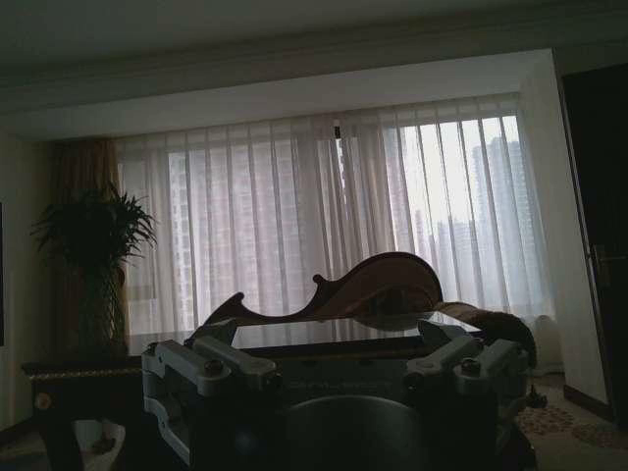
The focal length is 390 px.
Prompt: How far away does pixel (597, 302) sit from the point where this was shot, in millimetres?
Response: 2075 millimetres

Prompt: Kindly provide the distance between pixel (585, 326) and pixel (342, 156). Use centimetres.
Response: 207.1 centimetres

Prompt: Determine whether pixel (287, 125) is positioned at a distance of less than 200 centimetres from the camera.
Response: no

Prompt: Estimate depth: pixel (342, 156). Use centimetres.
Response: 325.0 centimetres

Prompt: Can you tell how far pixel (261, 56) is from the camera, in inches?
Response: 94.9 inches

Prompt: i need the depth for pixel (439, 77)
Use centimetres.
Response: 256.2 centimetres

